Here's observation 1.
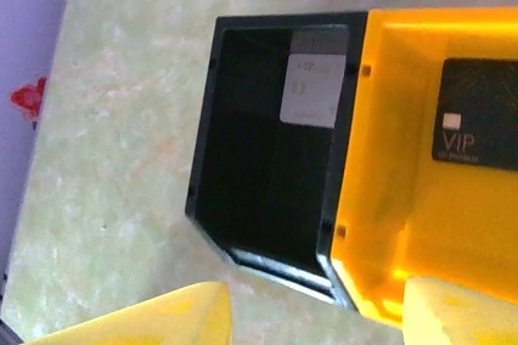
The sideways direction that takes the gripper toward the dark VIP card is right.
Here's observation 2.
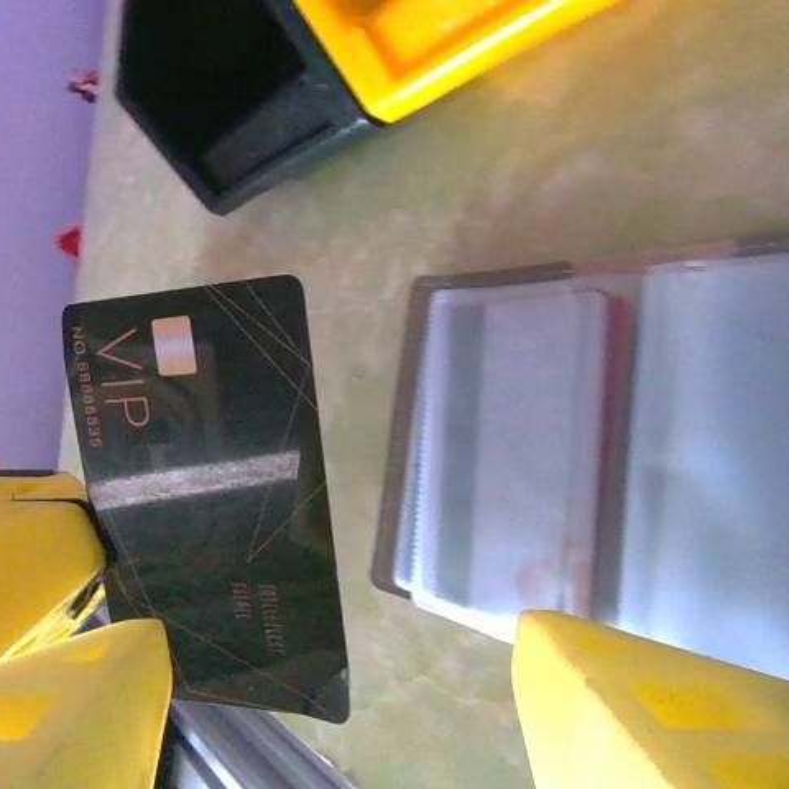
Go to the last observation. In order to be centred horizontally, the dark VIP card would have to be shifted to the right.
